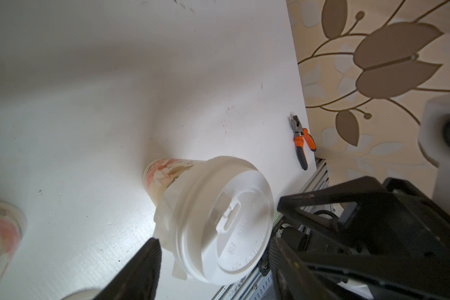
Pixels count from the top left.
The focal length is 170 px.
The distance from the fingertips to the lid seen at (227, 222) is 2.4 cm.
